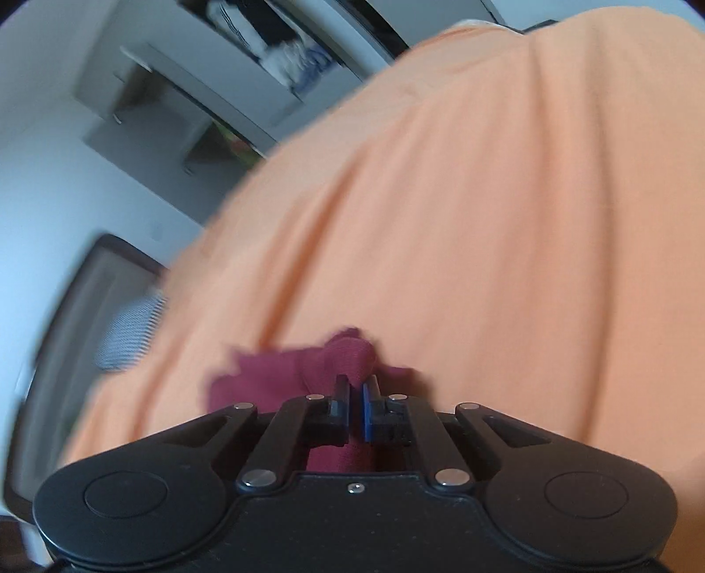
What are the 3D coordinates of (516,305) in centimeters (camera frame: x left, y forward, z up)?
(-8.0, 15.6, 0.1)

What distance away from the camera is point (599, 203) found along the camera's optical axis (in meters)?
0.134

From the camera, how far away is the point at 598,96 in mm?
148

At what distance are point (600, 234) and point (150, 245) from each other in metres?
2.602

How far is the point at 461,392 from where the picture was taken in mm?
161

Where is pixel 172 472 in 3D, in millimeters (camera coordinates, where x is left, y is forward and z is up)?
(38, 52, -33)

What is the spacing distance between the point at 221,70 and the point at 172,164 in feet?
3.387

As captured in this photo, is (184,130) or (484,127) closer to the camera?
(484,127)

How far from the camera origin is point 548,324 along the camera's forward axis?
139 millimetres

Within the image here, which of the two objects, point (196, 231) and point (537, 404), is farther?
point (196, 231)

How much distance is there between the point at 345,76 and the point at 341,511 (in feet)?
7.969

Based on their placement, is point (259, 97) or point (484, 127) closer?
point (484, 127)

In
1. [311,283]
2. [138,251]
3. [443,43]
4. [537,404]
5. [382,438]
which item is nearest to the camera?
[382,438]

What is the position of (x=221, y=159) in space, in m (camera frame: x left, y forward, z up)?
(1.374, 2.823, 1.473)

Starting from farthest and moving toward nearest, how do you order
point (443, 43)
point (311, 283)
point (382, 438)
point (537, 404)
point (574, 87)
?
point (443, 43) → point (311, 283) → point (574, 87) → point (537, 404) → point (382, 438)

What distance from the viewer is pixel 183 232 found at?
2326mm

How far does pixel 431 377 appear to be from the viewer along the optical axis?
179 millimetres

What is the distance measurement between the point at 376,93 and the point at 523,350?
93.9cm

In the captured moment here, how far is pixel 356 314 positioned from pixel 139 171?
286.8cm

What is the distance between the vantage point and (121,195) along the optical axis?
6.444 feet

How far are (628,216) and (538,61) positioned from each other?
0.629 ft

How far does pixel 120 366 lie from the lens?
4.090 ft

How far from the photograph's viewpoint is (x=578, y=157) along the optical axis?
150 mm
